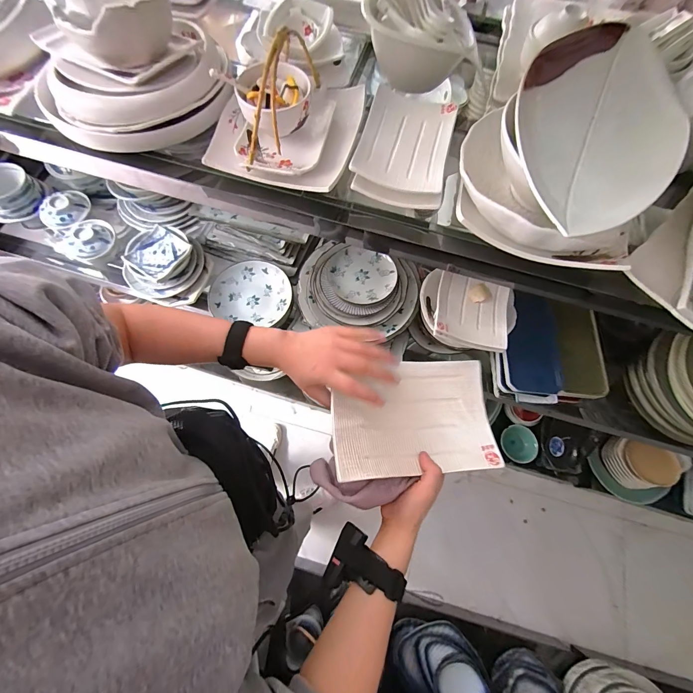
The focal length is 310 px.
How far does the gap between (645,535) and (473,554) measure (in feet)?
2.438

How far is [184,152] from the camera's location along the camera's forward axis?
0.568 m

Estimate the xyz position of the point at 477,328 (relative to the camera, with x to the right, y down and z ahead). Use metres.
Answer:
(0.265, -0.037, 0.638)

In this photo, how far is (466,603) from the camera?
3.878 feet

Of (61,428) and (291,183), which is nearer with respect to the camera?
(61,428)

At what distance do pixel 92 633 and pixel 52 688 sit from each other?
0.080ft

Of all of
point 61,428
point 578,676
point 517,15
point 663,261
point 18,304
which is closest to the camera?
point 61,428

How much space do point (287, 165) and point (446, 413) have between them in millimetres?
471

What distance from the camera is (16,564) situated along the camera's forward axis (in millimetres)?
144

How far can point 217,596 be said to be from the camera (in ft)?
0.766

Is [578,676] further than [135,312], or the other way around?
[578,676]

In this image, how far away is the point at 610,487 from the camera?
1.263 meters

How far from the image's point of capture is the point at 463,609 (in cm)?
116.5

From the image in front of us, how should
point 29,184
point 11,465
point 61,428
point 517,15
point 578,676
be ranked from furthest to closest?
point 578,676
point 29,184
point 517,15
point 61,428
point 11,465

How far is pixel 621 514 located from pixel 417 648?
3.438ft

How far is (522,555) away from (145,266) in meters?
1.682

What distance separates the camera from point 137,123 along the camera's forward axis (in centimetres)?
50.0

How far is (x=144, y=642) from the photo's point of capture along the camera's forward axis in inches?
6.89

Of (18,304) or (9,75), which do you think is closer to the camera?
(18,304)

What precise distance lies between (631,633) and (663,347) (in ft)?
4.603

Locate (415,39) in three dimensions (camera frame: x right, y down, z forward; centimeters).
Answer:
(11.8, -52.3, 53.7)

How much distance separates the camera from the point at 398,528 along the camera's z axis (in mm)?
372

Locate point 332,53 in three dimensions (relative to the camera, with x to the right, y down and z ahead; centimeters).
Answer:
(-2.6, -55.2, 59.3)
